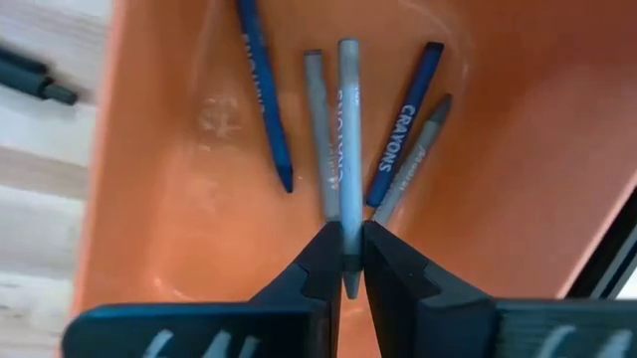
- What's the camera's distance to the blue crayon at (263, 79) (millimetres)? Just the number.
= 135
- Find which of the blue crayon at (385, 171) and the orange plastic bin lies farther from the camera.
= blue crayon
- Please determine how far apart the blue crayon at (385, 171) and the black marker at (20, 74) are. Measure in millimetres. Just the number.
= 153
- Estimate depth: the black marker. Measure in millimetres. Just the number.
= 120
